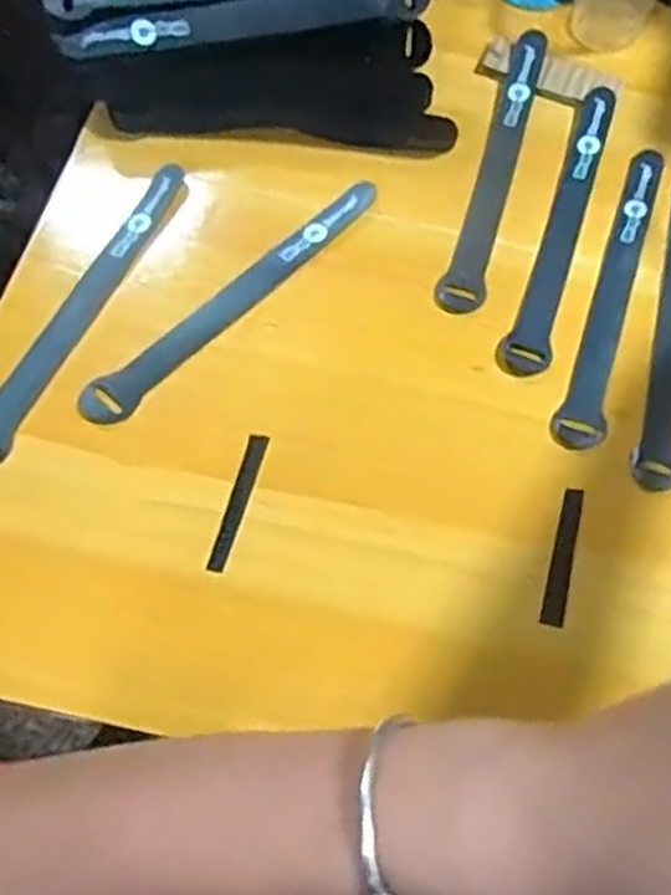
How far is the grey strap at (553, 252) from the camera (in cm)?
50.1
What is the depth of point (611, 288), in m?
0.485
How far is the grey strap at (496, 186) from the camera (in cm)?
51.2
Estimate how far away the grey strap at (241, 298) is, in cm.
47.2
